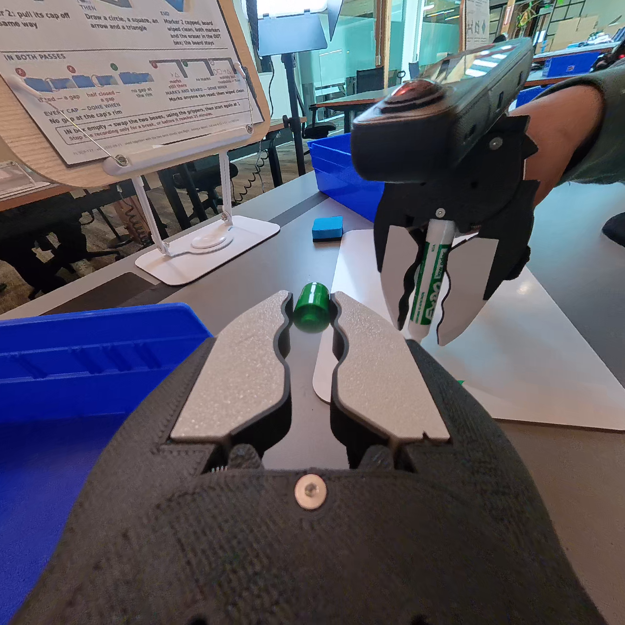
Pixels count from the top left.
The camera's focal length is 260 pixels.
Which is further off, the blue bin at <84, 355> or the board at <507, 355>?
The board.
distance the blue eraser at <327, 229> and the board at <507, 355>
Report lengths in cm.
29.6 centimeters.
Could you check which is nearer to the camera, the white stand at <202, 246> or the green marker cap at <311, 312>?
The green marker cap.
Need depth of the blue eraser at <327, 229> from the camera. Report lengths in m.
0.421 meters.
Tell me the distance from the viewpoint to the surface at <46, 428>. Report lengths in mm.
228 millimeters.
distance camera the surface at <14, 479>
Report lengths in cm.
19.7 centimeters.
